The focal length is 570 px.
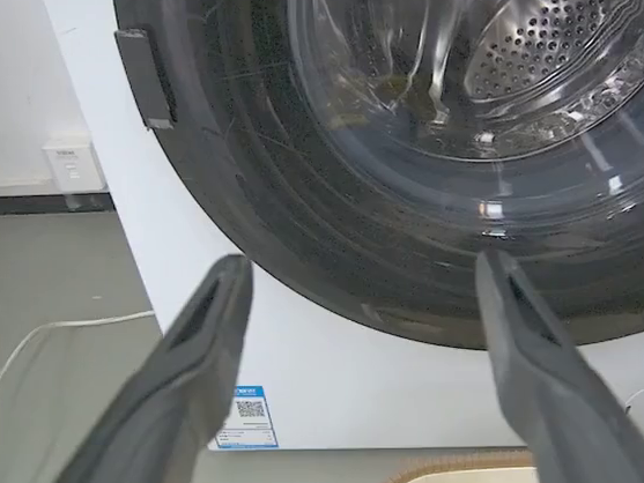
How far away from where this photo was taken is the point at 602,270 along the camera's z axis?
0.385 m

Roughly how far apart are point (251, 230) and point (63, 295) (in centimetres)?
68.2

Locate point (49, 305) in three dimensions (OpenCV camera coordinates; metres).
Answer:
(-0.438, 0.105, 0.953)

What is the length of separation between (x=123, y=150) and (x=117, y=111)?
30mm

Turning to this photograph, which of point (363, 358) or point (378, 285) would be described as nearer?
point (378, 285)

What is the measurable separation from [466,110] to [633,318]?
0.200 metres

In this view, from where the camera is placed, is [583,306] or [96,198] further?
[96,198]

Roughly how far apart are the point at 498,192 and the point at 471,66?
98 mm

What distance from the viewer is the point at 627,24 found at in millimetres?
378

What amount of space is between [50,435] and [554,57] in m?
0.720

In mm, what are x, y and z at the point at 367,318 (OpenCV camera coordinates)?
(34, 61, 438)

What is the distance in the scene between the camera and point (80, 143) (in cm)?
105.1

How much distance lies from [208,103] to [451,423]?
1.328 ft

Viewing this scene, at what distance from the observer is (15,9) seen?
3.059ft

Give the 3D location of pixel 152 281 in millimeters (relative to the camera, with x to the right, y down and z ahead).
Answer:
(-143, 34, 493)

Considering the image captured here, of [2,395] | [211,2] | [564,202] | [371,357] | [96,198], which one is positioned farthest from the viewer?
[96,198]

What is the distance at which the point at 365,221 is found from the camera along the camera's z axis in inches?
16.11

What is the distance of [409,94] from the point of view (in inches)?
16.41

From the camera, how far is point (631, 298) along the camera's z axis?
38.8cm

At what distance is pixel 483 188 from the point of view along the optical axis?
17.01 inches

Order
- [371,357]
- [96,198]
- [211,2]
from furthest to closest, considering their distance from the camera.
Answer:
1. [96,198]
2. [371,357]
3. [211,2]

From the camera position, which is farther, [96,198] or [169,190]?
[96,198]

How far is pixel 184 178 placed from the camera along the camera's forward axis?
389mm
